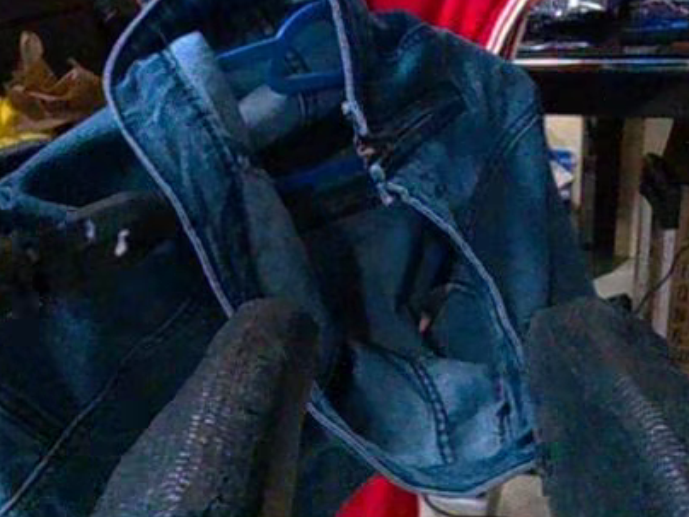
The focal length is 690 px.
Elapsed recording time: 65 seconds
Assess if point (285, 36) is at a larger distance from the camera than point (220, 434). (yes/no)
Yes

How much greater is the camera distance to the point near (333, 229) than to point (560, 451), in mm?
Close to 285 millimetres.

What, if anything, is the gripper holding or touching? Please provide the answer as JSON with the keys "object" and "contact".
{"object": "blue denim garment", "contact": "appears to be touching"}

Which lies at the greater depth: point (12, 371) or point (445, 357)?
My answer is point (445, 357).

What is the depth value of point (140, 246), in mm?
About 275 millimetres from the camera.

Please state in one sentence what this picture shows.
The picture shows a blue denim garment and a blue plastic hanger in front of a robotic gripper, with a cluttered area behind them.

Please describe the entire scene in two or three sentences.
A blue denim garment with pale edging hangs open in the centre of the view, with a blue plastic hanger visible near its top. Two dark, textured gripper fingers extend from the lower part of the picture in front of the fabric. The cluttered background includes something bright red, a dark horizontal surface at the upper right, and brown and yellow material at the upper left.

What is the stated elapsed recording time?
65 seconds

